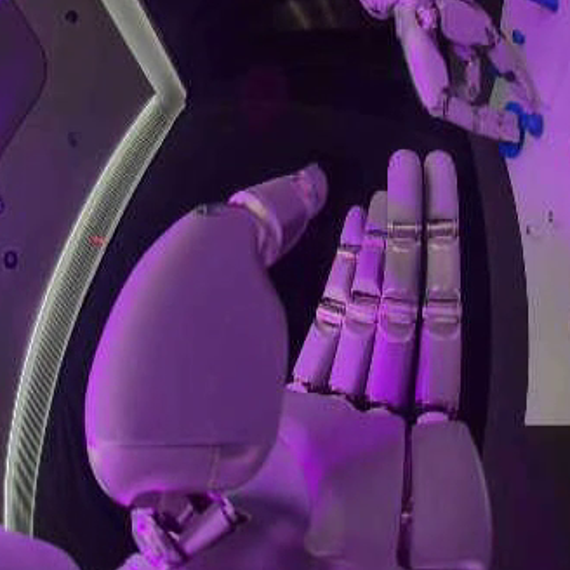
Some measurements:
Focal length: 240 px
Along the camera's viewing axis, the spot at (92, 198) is 923 millimeters out.
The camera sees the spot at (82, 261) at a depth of 891 millimeters.
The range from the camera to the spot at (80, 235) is 881 millimeters.
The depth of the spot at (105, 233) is 996 millimeters.
